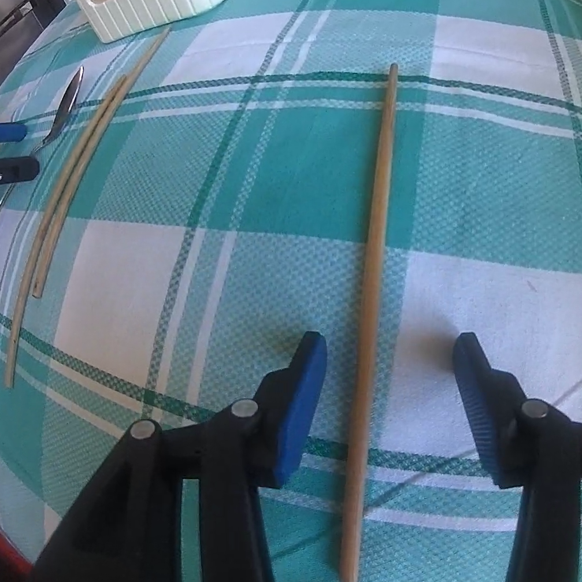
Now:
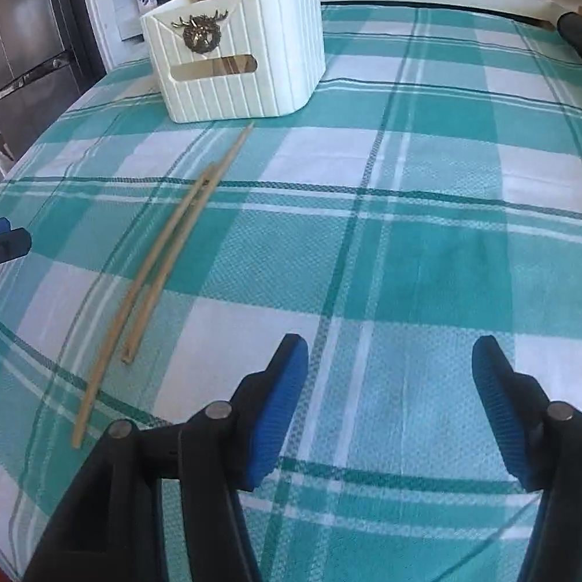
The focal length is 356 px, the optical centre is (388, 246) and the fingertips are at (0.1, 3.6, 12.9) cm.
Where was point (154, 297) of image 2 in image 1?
[58, 226]
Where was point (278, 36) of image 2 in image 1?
out of view
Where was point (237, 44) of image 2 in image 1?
out of view
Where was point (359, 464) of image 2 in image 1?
[210, 404]
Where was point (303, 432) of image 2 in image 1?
[161, 362]
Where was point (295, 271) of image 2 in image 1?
[171, 179]
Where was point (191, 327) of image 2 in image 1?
[82, 252]
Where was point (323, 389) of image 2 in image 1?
[180, 315]
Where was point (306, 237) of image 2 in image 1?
[188, 140]
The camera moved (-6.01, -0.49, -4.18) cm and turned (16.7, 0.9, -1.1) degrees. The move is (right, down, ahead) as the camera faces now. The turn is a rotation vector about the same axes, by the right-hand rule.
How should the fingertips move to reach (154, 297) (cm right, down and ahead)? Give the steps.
In image 1: (58, 226)
Lens distortion: too large to triangulate
Depth ≈ 18.1 cm
Right of the camera ≈ -14.3 cm
Down from the camera ≈ 3.1 cm
From the fingertips = (right, down, depth) − fingertips = (-14.3, 3.1, 18.1) − (0.1, 3.6, 12.9) = (-14.4, -0.5, 5.2) cm
If I closed now, would that point be between the fingertips? no
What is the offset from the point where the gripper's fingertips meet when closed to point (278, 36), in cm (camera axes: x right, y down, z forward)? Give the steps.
In image 1: out of view, so can't triangulate
Depth ≈ 24.5 cm
Right of the camera ≈ -9.1 cm
Down from the camera ≈ -17.3 cm
From the fingertips = (right, down, depth) − fingertips = (-9.1, -17.3, 24.5) − (0.1, 3.6, 12.9) = (-9.2, -20.9, 11.6) cm
If I closed now, would that point be between the fingertips? no
